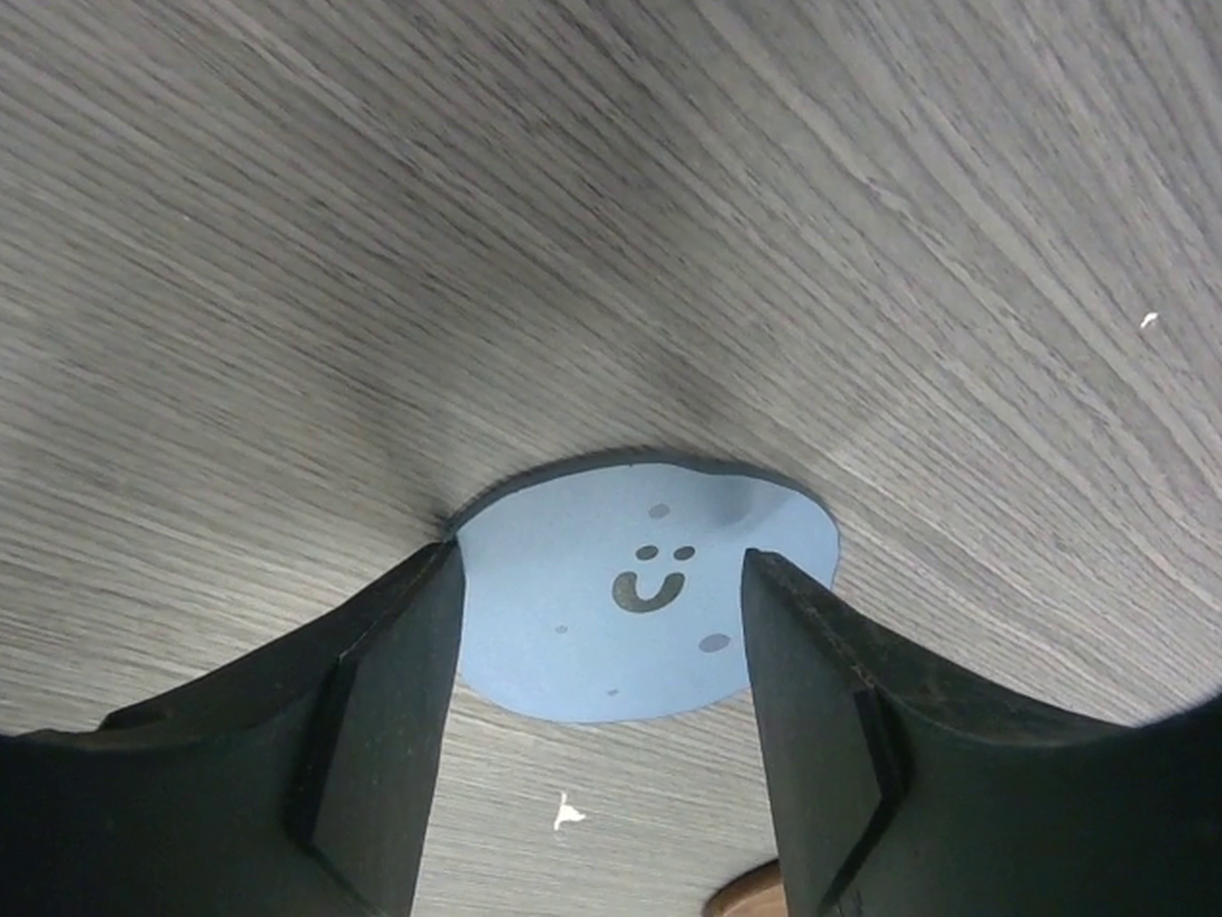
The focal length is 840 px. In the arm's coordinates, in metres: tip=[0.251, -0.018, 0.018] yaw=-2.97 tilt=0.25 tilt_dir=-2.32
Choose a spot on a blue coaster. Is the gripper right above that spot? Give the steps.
Blue coaster: at (605, 545)
Going straight down, the gripper lands at: (590, 537)
Offset right in the image: about 0.003 m
Offset up in the image: about -0.002 m
Image right, in the arm's axes = (cos(yaw), sin(yaw)) = (cos(-2.97), sin(-2.97)) = (-0.985, -0.171)
Image up, in the arm's axes = (-sin(yaw), cos(yaw)) = (0.171, -0.985)
Move = offset right * image right + offset up * image up = 0.003 * (-0.985, -0.171) + (-0.002) * (0.171, -0.985) = (-0.003, 0.001) m
New position = tip + move = (0.251, -0.018) + (-0.003, 0.001) = (0.248, -0.017) m
Length of the move = sqrt((-0.003)^2 + 0.001^2) = 0.003 m
Lined up (within 0.02 m)? 0.003 < 0.02, so yes
